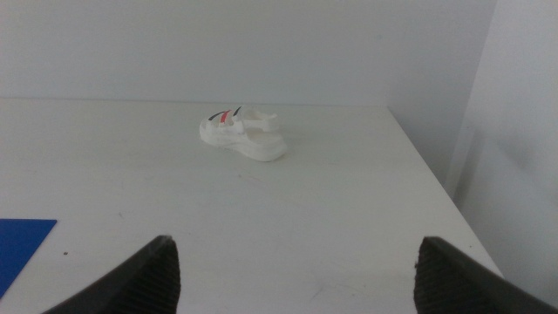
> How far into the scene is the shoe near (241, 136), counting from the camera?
48.2 cm
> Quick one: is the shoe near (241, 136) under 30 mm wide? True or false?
False
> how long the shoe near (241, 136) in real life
11.4 cm
